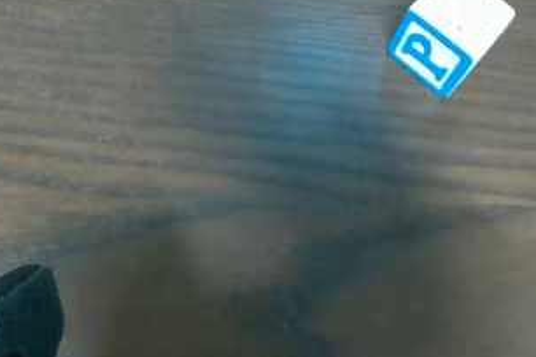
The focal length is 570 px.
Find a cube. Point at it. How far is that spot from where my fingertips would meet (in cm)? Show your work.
Where the fingertips would meet: at (309, 298), depth ~ 9.5 cm
Cube: at (458, 18), depth ~ 20.1 cm
Forward = object depth - fingertip depth = 20.1 - 9.5 = 10.6 cm
Right of the fingertips ~ 5.1 cm
Down from the fingertips ~ -6.2 cm
Straight-line distance = sqrt(forward**2 + right**2 + down**2) = sqrt(10.6**2 + 5.1**2 + (-6.2)**2) = 13.3 cm
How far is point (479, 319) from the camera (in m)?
0.183
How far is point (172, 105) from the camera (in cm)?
19.9
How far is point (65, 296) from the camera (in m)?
0.165
